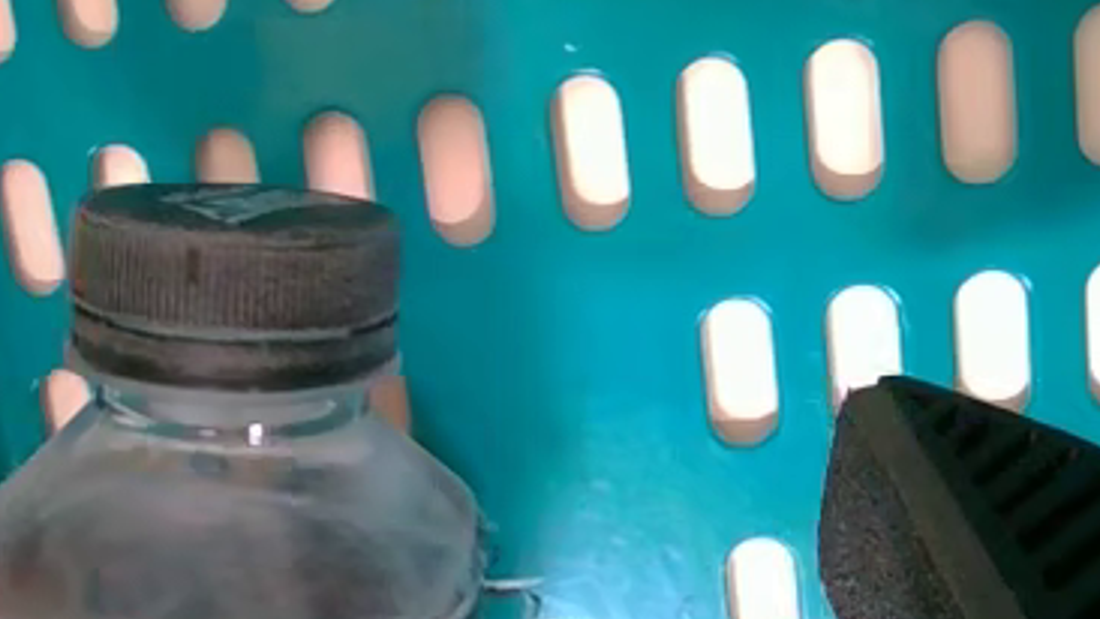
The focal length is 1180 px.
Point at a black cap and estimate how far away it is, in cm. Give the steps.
Position in the image: (259, 289)
Edges: (69, 283), (394, 291)
Size in pixels = √((394 − 69)² + (291 − 283)²) = 325 px
Actual size ≈ 3.7 cm
Depth = focal length × actual size ÷ size in pixels = 1180 × 3.7 ÷ 325 = 13.4 cm
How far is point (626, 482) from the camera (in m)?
0.182
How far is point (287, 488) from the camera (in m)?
0.137
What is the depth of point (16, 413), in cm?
19.4
